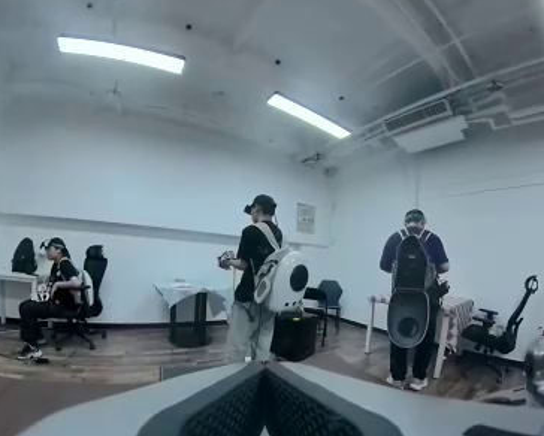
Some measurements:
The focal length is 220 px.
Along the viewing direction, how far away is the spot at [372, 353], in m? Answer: Close to 2.724 metres.
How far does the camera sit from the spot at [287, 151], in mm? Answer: Somewhere near 4550 millimetres.
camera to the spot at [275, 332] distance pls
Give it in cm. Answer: Around 262.4 centimetres.
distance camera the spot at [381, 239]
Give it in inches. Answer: The spot at [381, 239] sits about 156.8 inches away.
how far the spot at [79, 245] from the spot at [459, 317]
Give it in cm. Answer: It comes to 516.0 centimetres.
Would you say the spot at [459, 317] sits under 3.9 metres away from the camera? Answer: Yes
